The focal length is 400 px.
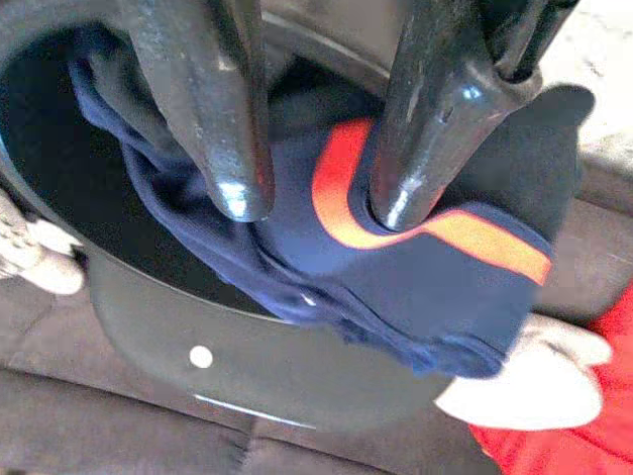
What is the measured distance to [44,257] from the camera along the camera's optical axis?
2.518 feet

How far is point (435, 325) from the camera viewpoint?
0.19m

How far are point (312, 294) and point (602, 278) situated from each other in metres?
0.61

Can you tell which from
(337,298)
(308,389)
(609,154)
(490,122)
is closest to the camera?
(490,122)

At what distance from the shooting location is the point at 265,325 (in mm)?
365

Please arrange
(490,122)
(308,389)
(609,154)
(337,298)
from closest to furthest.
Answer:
1. (490,122)
2. (337,298)
3. (308,389)
4. (609,154)

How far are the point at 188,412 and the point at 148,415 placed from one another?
8.2 cm

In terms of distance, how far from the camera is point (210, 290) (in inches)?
12.62

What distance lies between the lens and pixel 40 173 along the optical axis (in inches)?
8.66

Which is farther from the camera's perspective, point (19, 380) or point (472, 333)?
point (19, 380)

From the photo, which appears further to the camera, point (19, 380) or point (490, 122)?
point (19, 380)

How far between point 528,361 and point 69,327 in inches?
34.69

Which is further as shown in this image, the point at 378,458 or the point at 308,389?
the point at 378,458

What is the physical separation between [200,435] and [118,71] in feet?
2.87

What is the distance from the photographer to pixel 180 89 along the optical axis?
0.06 meters

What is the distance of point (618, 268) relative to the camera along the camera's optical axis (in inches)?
23.79

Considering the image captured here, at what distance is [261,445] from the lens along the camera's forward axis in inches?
33.25

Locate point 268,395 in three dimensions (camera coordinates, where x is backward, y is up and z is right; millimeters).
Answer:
(-367, -145, -45)

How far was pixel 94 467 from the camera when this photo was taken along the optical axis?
816 millimetres

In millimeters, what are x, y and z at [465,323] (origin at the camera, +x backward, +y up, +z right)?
(-185, -40, 69)

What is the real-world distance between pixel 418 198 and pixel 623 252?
69.4 cm

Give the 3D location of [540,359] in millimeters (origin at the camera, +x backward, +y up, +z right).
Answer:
(-548, -168, 309)

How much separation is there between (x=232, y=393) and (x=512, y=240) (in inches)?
11.89
